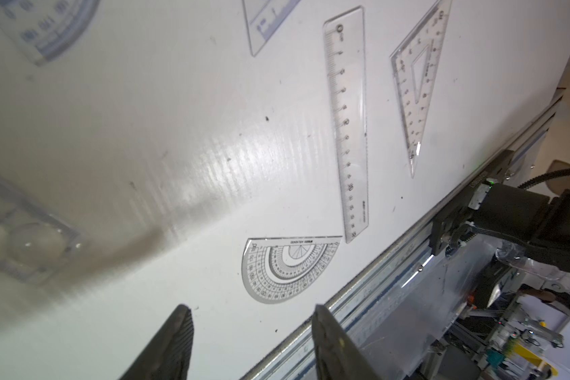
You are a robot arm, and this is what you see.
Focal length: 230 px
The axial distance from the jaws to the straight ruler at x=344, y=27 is 8 cm.
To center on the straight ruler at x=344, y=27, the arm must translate right.
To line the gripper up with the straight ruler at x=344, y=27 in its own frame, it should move 5 cm to the right and 11 cm up.
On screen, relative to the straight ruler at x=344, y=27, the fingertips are lower.
